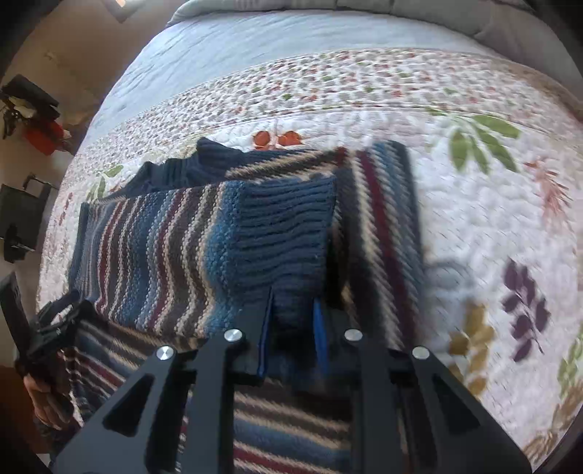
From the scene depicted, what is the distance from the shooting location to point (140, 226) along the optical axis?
16.1 cm

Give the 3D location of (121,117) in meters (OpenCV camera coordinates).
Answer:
(-0.477, -0.342, 0.416)

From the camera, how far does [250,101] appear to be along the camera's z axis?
253 mm

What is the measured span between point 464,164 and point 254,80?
297 millimetres

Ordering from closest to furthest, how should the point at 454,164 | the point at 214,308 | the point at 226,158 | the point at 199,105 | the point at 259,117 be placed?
the point at 214,308 → the point at 454,164 → the point at 226,158 → the point at 259,117 → the point at 199,105

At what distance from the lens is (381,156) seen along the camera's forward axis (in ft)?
0.449

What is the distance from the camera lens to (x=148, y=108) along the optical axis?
0.372m

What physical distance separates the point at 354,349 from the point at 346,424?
3.59 inches

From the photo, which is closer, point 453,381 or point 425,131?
point 453,381

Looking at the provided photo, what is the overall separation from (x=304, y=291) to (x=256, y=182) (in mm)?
116

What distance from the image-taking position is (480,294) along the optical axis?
0.119 m

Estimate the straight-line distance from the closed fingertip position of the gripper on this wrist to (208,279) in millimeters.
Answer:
54

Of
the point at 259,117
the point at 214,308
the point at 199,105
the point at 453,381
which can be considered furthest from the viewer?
the point at 199,105

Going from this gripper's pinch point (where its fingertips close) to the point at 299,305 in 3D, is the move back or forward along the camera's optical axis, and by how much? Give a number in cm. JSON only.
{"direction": "back", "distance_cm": 2.2}

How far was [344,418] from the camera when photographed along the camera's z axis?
108mm

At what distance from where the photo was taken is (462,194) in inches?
5.66

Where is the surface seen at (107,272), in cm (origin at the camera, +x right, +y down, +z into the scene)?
(-17.7, 3.1, 15.9)

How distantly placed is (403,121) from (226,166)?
0.598ft

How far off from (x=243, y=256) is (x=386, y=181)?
3.87 inches

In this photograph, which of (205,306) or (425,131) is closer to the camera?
(205,306)

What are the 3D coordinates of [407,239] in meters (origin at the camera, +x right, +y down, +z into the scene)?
(0.067, -0.001, 0.119)

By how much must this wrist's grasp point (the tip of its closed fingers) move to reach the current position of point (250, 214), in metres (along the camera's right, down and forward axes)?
(-0.027, -0.052, 0.007)

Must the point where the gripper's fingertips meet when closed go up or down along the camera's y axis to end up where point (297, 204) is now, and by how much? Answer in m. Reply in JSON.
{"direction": "up", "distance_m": 0.057}

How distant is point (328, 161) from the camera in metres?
0.177

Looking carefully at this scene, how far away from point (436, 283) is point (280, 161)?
6.40 inches

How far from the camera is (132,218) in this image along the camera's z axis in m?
0.168

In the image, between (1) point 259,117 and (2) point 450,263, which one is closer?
(2) point 450,263
